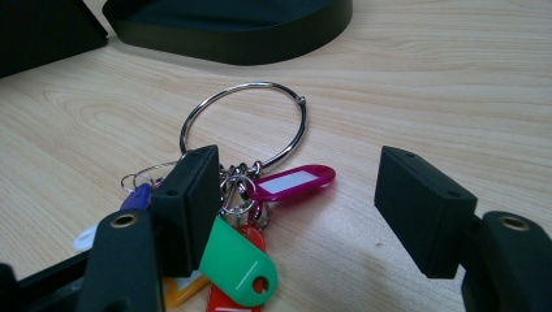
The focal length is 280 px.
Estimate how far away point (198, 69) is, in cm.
24.6
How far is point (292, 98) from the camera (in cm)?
19.6
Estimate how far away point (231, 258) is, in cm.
11.4
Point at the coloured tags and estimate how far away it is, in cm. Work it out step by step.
Position in the image: (238, 264)
Endpoints: (219, 287), (253, 245)
Size in the image = √((253 − 219)² + (287 − 245)²) = 54 px
Physical size ≈ 2.1 cm
Depth = focal length × physical size / size in the image = 280 × 2.1 / 54 = 10.9 cm
